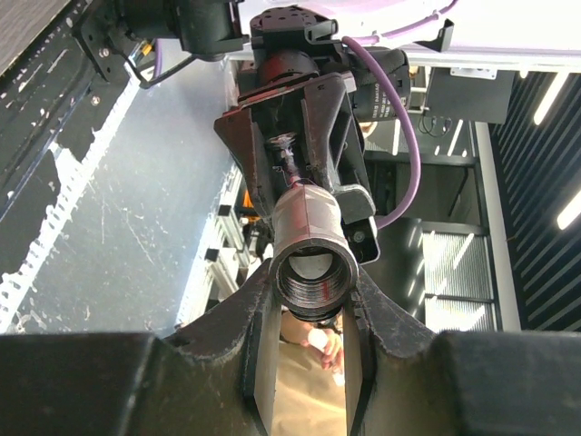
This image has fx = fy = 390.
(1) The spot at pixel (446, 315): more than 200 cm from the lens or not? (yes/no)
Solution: Yes.
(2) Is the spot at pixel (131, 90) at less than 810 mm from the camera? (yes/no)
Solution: Yes.
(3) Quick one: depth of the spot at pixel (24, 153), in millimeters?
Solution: 370 mm.
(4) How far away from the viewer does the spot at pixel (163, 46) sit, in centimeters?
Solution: 59.5 cm.
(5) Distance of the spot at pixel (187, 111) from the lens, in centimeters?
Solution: 69.7 cm.
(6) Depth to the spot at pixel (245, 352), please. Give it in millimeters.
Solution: 72 mm.
